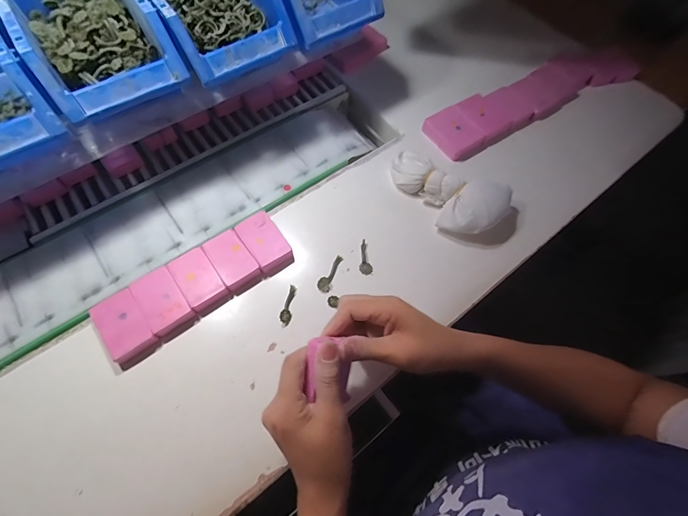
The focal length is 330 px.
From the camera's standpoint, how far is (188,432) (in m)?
0.334

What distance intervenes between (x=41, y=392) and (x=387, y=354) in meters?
0.359

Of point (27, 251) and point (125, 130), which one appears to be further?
point (27, 251)

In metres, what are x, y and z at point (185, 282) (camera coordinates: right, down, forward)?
(-0.184, 0.028, 0.379)

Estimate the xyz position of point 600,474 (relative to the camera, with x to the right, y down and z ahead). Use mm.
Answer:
(185, 156, 237)

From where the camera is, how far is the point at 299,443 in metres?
0.252

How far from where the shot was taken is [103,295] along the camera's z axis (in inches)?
14.88

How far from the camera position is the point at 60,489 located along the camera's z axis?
1.001 feet

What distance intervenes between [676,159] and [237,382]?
833mm

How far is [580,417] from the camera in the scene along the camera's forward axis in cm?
32.7

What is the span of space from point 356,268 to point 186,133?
1.098ft

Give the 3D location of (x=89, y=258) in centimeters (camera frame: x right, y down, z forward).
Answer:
(-30.9, 0.1, 39.8)

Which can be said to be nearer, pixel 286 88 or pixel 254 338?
pixel 254 338

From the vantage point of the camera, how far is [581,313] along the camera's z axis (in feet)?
3.631

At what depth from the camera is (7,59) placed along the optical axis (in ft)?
0.936

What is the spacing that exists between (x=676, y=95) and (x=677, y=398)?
1.891ft

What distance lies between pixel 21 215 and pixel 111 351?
0.247 metres

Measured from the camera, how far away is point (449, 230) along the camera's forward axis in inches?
16.69

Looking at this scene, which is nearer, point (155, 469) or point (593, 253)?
point (155, 469)

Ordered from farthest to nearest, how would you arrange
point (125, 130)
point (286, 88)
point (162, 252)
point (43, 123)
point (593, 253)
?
1. point (593, 253)
2. point (286, 88)
3. point (162, 252)
4. point (125, 130)
5. point (43, 123)

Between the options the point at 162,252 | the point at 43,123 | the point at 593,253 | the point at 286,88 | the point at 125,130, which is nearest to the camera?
the point at 43,123

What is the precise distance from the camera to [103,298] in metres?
0.377

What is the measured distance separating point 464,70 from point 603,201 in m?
0.494
